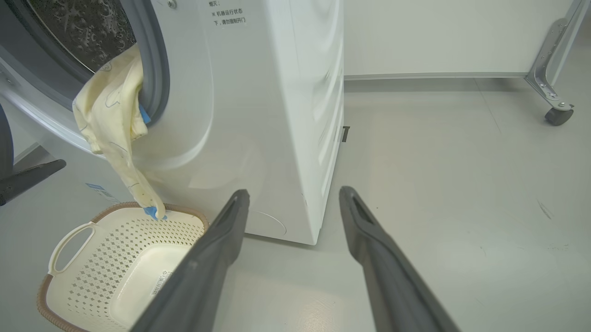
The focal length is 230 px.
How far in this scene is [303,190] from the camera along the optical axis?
31.4cm

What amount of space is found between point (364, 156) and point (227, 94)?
47.1 cm

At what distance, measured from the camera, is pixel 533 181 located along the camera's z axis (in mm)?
478

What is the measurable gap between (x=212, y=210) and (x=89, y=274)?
0.919 feet

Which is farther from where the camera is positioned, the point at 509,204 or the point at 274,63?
the point at 509,204

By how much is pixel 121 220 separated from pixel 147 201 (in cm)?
14.8

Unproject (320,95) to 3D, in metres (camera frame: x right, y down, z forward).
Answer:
(0.038, -0.106, 0.352)

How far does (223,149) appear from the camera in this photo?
29.6 cm

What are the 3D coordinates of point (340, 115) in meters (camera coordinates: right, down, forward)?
(0.122, -0.131, 0.619)

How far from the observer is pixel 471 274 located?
380 millimetres

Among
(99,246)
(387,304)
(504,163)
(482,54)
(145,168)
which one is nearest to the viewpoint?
(387,304)

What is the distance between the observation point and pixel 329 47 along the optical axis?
1.261ft

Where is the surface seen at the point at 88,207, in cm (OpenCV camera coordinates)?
(-61.5, 13.3, 64.5)

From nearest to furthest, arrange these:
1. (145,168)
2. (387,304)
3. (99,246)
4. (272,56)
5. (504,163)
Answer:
(387,304)
(272,56)
(145,168)
(99,246)
(504,163)

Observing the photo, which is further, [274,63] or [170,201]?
[170,201]

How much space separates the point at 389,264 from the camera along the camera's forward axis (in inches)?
2.65

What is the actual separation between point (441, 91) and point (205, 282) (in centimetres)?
91.5

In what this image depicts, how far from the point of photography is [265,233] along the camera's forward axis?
455mm

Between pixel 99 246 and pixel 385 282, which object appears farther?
pixel 99 246

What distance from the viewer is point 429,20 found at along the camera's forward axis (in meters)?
0.594

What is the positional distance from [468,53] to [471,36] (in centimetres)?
4.9

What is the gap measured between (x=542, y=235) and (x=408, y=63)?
543 mm

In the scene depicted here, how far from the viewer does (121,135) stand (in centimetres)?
29.4
